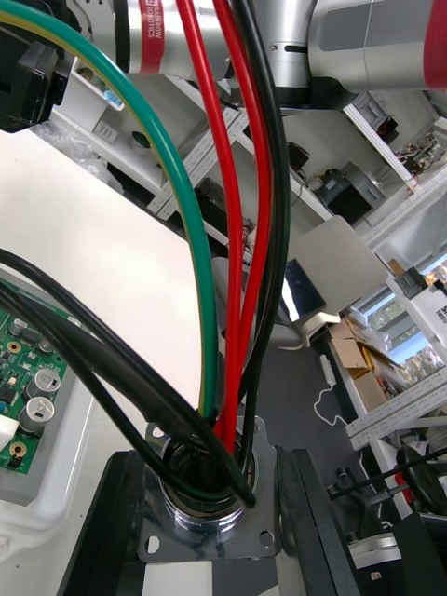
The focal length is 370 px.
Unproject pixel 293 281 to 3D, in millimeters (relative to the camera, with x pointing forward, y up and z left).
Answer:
(1839, 75, -369)

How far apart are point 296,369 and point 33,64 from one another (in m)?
2.515

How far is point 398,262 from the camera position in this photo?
298.4cm

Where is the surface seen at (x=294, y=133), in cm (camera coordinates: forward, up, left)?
(263.0, 118.1, -53.8)

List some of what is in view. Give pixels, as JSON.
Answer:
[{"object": "flanged socket", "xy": [209, 507]}]

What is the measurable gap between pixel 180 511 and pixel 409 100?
2.976m

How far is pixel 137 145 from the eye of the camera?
2.715 metres

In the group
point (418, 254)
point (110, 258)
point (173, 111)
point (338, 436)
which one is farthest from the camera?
point (418, 254)

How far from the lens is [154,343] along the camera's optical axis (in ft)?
1.983

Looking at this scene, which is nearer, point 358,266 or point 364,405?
point 358,266

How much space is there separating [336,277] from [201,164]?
1.235 meters

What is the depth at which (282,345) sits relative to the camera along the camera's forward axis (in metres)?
1.636

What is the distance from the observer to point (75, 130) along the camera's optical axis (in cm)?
231.3

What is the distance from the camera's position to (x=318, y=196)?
2.509m

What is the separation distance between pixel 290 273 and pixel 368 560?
1.661 metres

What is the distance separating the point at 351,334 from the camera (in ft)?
9.018

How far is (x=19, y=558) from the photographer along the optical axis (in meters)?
0.302

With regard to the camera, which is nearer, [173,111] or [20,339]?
[20,339]
